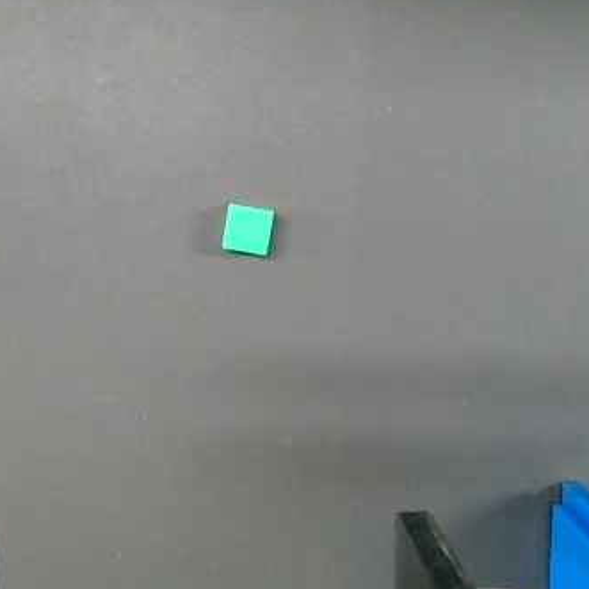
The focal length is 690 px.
Side to side, the width of the green cube at pixel (248, 228) is about 3.6 centimeters.
Measured from the camera, the green cube at pixel (248, 228) is 54.4 centimeters away.
